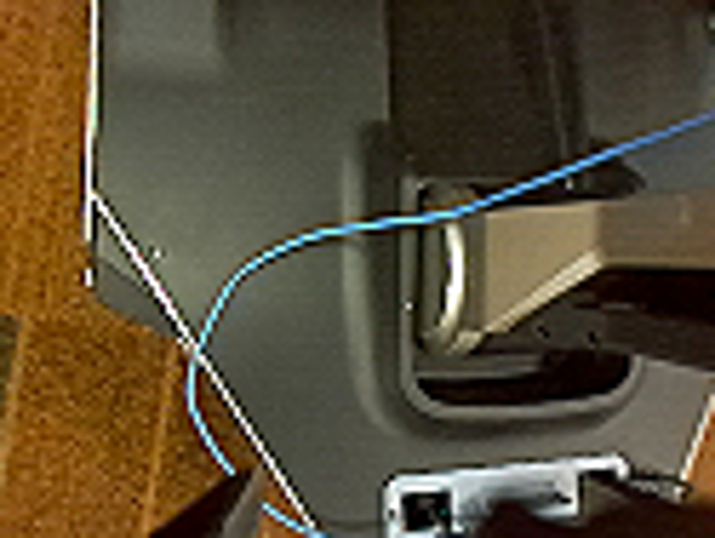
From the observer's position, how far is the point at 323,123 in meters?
0.405

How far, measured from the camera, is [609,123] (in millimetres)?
488

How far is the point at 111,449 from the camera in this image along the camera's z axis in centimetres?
64.9

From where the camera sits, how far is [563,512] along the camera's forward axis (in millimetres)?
429

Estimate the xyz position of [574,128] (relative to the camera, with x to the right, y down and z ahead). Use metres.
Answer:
(0.201, -0.130, 0.489)

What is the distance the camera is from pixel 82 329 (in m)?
0.634

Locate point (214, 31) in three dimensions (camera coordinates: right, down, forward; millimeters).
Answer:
(-109, -181, 391)

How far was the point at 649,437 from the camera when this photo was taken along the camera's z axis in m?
0.472

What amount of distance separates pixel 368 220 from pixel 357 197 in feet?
0.069

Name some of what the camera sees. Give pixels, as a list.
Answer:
- blue cable (328, 237)

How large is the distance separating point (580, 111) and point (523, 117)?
0.050m

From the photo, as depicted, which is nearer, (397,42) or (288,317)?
(288,317)

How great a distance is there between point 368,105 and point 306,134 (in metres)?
0.058

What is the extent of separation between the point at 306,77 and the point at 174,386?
0.446 m

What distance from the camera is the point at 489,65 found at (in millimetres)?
495

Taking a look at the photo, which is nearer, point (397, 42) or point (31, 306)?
point (397, 42)

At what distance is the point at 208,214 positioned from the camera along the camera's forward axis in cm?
37.7

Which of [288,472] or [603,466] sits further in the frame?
[603,466]
